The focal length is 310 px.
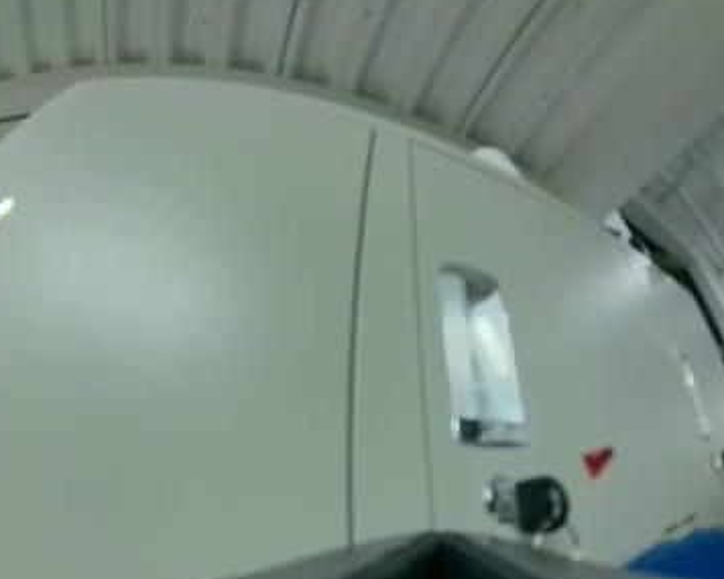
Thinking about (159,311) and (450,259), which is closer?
(159,311)

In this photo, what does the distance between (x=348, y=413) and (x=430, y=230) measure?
13.1 cm

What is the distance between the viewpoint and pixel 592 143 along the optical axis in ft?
3.624

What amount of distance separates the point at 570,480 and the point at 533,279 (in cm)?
14.2

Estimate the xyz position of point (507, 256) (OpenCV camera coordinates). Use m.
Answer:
(0.102, -0.027, 0.209)

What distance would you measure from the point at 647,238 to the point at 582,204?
3789 mm

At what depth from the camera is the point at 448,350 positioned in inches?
5.58

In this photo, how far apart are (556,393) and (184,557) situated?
0.616 ft

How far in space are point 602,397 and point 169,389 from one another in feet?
0.766

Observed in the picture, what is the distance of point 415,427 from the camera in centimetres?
11.3

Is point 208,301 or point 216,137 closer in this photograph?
point 208,301

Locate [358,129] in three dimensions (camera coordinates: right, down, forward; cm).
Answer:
(-0.6, -13.5, 26.2)

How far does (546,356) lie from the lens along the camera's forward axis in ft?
0.518

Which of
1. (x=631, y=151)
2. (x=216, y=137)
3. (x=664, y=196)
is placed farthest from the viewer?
(x=664, y=196)

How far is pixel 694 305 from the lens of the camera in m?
0.354

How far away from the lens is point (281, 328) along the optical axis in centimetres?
13.0

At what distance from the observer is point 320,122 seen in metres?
0.253

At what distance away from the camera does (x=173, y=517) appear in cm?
7.8

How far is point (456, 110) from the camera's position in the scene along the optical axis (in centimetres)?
123.2

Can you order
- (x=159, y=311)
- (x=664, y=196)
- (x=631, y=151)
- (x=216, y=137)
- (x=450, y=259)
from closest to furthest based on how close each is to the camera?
(x=159, y=311) < (x=450, y=259) < (x=216, y=137) < (x=631, y=151) < (x=664, y=196)

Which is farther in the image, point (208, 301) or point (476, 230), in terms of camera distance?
point (476, 230)

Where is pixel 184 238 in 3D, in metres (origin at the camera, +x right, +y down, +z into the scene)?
(-0.086, -0.027, 0.150)

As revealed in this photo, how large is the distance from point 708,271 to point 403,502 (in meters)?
6.532
